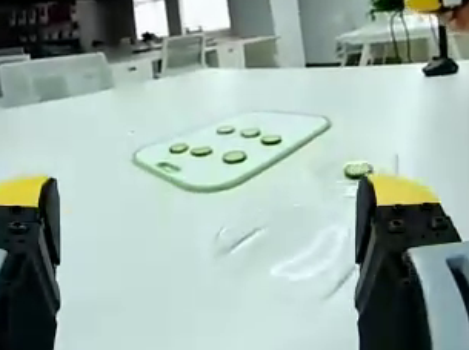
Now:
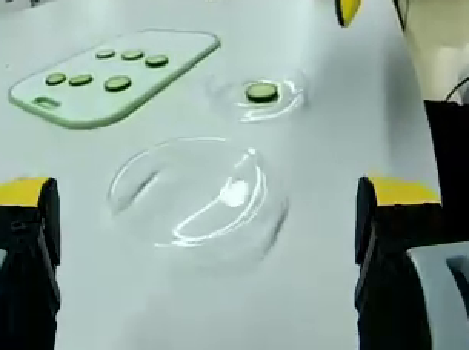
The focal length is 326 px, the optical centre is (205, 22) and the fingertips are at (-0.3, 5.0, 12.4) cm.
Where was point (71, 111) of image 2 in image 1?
[190, 176]
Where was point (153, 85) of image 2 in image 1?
[266, 160]
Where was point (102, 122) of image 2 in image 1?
[218, 187]
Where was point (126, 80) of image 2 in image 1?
[243, 155]
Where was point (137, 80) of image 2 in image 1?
[252, 155]
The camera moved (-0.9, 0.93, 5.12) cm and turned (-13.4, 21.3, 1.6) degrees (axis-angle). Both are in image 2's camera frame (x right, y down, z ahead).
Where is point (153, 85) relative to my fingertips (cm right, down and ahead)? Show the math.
Match in image 1: (266, 160)
Lens distortion: too large to triangulate
Depth by eye ≈ 35.5 cm
Right of the camera ≈ -5.8 cm
Down from the camera ≈ 7.0 cm
Offset = (right, down, depth) − fingertips = (-5.8, 7.0, 35.5) − (-0.3, 5.0, 12.4) = (-5.5, 2.0, 23.1) cm
Would the fingertips close on that exact spot? no
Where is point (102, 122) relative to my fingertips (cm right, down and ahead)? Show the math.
Match in image 1: (218, 187)
Lens distortion: too large to triangulate
Depth by eye ≈ 28.9 cm
Right of the camera ≈ -9.8 cm
Down from the camera ≈ 9.5 cm
Offset = (right, down, depth) − fingertips = (-9.8, 9.5, 28.9) − (-0.3, 5.0, 12.4) = (-9.5, 4.5, 16.5) cm
Would the fingertips close on that exact spot? no
